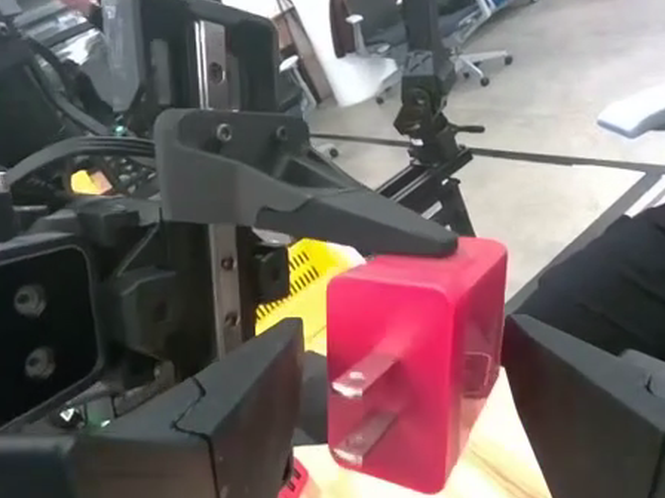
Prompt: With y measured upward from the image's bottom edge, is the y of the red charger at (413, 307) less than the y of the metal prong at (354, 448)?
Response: no

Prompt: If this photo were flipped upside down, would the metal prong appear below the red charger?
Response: no

